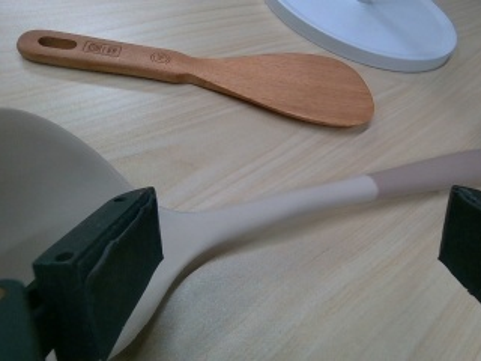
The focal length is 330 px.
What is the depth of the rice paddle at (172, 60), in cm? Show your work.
Real span ≈ 22.1 cm
Endpoints: (27, 31), (372, 100)
Span in the image = √((372 − 27)² + (100 − 31)²) = 352 px
Distance = focal length × real span ÷ span in the image = 330 × 22.1 ÷ 352 = 20.7 cm
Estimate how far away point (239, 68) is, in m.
0.22
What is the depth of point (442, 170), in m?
0.20
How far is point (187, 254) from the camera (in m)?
0.14
